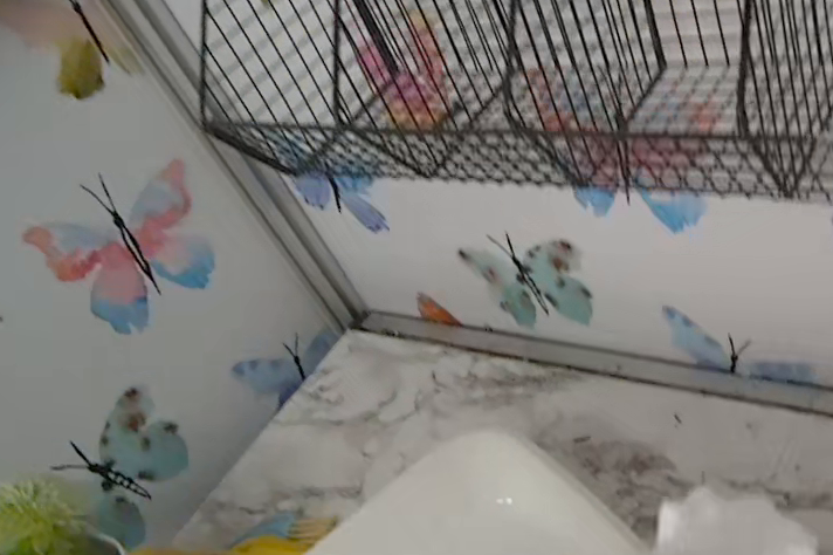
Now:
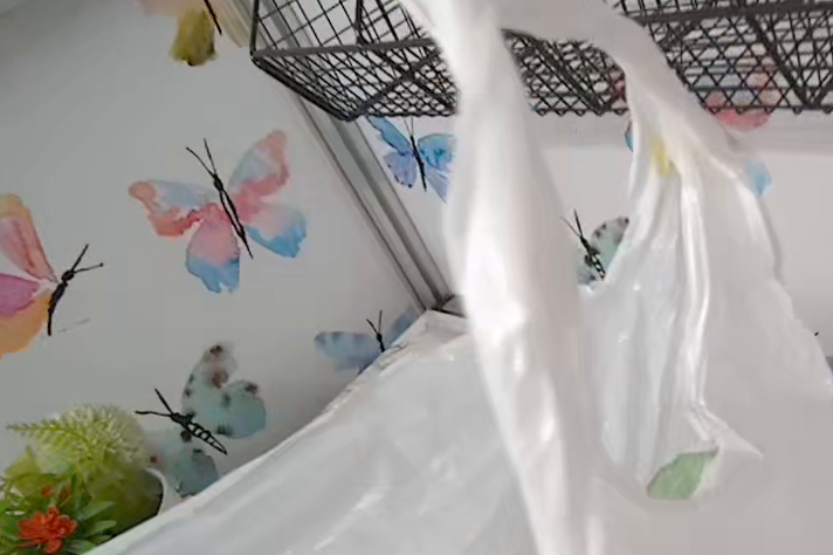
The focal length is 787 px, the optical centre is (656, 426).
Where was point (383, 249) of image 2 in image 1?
[293, 268]
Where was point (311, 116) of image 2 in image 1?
[212, 142]
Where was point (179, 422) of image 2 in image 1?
[98, 472]
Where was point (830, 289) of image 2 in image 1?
[762, 303]
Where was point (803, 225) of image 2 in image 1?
[737, 248]
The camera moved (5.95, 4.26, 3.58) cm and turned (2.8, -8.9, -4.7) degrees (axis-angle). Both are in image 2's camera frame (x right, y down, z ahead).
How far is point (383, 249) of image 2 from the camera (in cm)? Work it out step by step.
In image 1: (293, 268)
Lens distortion: small, but non-square pixels can throw off triangulation
Estimated depth ≈ 85.6 cm
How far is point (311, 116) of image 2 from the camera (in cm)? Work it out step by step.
In image 1: (212, 142)
Lens distortion: small, but non-square pixels can throw off triangulation
Estimated depth ≈ 75.5 cm
